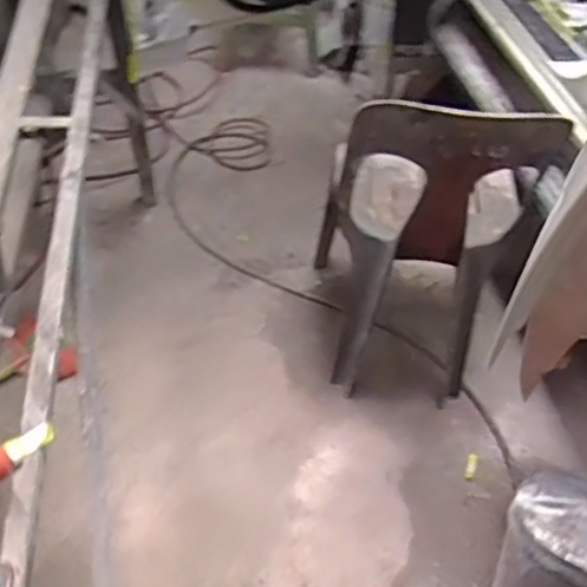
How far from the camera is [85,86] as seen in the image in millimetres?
1204

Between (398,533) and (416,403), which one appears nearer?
(398,533)

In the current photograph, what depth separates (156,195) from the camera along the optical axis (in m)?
2.320

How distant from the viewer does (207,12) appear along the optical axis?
184.8 cm

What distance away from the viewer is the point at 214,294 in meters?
2.104

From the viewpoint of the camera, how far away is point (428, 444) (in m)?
1.733

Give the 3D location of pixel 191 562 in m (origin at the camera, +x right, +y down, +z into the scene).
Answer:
(-0.214, 0.571, 1.454)

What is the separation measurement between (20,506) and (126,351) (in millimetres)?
1261

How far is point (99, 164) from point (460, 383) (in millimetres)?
1437

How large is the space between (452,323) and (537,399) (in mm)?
299

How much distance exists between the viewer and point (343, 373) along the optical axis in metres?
1.774

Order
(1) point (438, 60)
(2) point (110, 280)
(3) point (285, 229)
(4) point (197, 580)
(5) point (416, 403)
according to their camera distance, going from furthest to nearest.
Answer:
(1) point (438, 60) > (3) point (285, 229) > (2) point (110, 280) > (5) point (416, 403) > (4) point (197, 580)

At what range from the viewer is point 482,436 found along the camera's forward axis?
174.6 cm

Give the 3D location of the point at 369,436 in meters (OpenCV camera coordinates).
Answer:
(0.185, 0.351, 1.736)

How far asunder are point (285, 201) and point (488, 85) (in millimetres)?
737

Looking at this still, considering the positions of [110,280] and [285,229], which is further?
[285,229]

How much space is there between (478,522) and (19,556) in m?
1.228

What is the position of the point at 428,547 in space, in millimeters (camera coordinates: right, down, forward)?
(295, 556, 1540)

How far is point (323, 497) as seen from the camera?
1.586 meters

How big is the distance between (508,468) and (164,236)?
1.210m

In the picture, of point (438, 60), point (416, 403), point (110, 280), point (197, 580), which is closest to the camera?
point (197, 580)

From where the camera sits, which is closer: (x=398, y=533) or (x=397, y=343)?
(x=398, y=533)

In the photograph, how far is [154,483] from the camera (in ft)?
5.115
